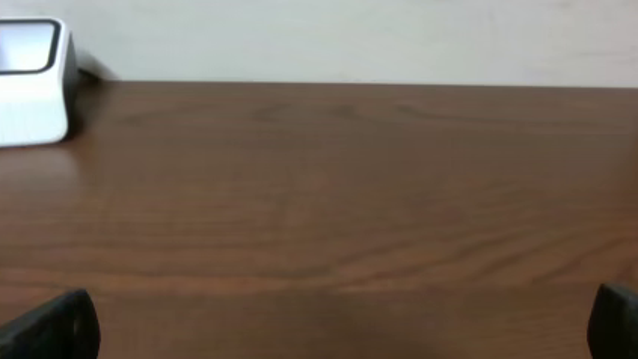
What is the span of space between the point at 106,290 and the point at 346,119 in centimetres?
29.8

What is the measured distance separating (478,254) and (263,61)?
14.05 inches

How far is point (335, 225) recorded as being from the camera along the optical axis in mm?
377

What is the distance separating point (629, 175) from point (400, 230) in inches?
9.87

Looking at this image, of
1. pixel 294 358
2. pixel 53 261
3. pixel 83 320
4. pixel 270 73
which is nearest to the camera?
pixel 83 320

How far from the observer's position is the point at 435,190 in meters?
0.42

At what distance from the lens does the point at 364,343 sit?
28.8 cm

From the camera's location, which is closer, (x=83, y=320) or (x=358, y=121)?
(x=83, y=320)

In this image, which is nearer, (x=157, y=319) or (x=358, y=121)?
(x=157, y=319)

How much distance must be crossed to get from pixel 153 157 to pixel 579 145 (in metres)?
0.43

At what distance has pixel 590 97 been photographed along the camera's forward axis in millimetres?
610

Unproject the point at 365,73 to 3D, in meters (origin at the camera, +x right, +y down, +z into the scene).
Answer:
(0.059, -0.133, 0.605)

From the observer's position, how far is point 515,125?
532 mm

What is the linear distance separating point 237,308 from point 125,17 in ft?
1.30

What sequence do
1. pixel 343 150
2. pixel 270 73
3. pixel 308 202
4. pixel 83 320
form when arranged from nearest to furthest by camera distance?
1. pixel 83 320
2. pixel 308 202
3. pixel 343 150
4. pixel 270 73

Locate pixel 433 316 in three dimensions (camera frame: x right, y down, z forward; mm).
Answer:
(71, 84, 305)

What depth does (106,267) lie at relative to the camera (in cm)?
33.3

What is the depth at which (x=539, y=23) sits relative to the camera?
58.4 centimetres

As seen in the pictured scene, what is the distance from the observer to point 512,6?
571mm

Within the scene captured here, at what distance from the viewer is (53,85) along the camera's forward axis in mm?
439

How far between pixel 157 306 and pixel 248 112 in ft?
0.91

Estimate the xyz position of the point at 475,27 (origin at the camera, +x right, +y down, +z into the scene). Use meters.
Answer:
(0.192, -0.185, 0.582)

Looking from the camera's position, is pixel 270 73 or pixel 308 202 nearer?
pixel 308 202
